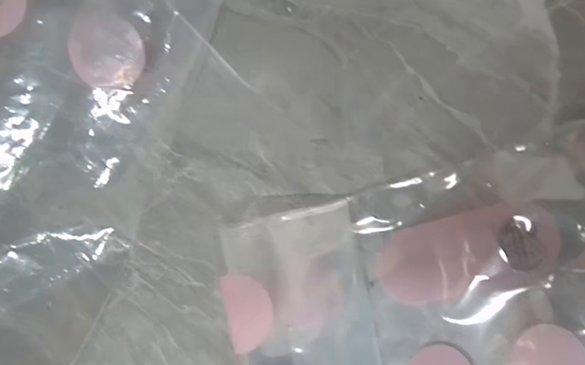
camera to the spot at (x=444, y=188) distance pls Somewhere near 7.0 inches.
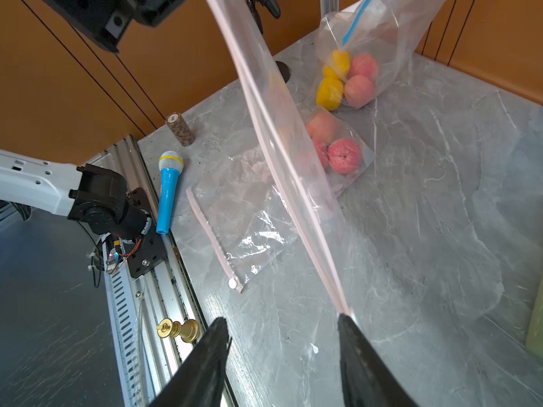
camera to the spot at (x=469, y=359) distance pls Somewhere near 10.8 inches.
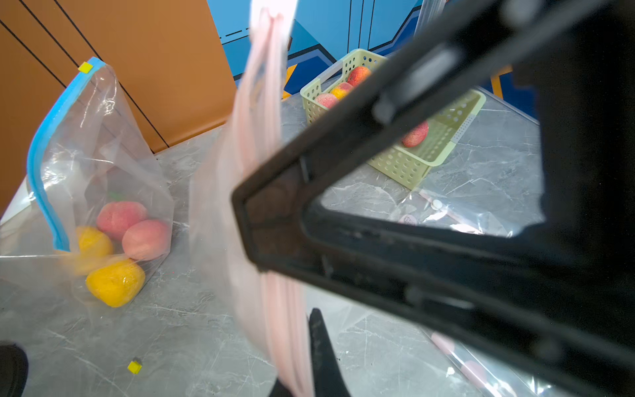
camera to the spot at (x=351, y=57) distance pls Somewhere near 20.4 inches.
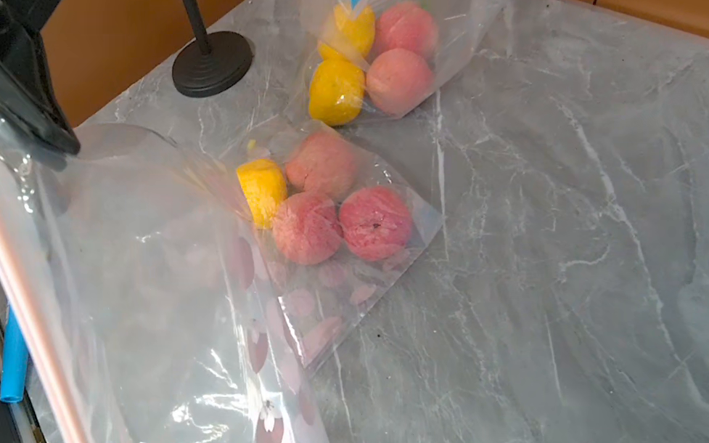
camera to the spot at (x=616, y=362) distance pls Somewhere near 16.3 inches.
